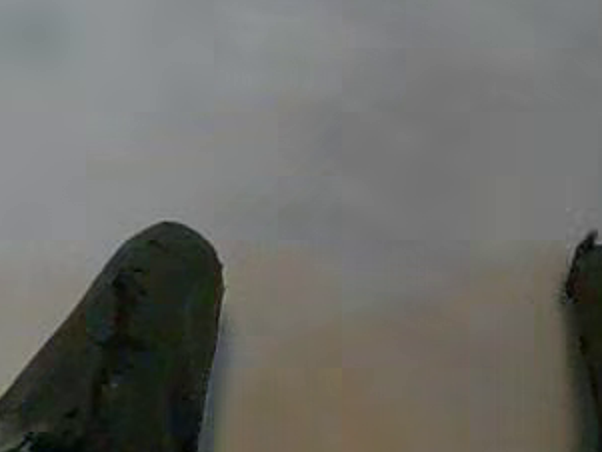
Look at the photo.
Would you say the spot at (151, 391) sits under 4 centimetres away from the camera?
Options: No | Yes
No

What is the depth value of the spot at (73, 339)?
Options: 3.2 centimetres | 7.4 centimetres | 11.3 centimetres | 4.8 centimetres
7.4 centimetres

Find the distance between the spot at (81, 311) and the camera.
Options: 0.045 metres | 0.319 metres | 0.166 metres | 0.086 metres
0.086 metres

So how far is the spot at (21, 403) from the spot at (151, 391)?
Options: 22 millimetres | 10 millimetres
10 millimetres

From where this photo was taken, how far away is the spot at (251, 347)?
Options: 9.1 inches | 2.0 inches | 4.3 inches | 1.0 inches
4.3 inches

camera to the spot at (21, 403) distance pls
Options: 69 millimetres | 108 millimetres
69 millimetres

